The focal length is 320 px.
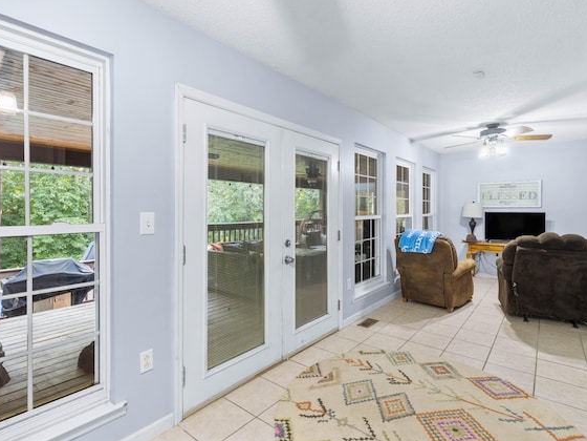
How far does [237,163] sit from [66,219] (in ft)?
3.62

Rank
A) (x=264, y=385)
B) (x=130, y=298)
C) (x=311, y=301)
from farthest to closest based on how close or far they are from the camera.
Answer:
(x=311, y=301), (x=264, y=385), (x=130, y=298)

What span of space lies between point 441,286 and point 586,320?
1441 millimetres

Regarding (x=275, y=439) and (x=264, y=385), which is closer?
(x=275, y=439)

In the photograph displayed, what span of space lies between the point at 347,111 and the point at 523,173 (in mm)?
4143

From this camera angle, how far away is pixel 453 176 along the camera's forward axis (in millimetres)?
6373

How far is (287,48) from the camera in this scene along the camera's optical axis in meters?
2.31

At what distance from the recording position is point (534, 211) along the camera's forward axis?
221 inches

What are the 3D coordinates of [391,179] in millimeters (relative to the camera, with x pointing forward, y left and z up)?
(4466, -1369, 576)

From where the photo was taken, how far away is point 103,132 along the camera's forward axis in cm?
173

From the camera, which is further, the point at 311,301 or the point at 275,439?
the point at 311,301

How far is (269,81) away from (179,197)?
1257 millimetres

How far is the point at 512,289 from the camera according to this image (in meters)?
3.73

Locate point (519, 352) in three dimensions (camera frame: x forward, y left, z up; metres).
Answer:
(2.86, -2.05, -1.19)

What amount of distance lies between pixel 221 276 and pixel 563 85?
3.46 m

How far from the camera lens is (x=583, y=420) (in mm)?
1922

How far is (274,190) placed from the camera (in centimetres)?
264

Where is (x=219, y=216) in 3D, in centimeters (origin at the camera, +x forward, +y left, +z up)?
(229, 52, 3)

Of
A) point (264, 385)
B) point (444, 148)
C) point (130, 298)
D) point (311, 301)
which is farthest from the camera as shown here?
point (444, 148)

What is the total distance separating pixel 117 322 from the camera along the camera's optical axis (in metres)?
1.75

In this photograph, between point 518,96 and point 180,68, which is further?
point 518,96

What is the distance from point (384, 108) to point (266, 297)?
2473 mm

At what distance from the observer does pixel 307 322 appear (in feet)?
10.0
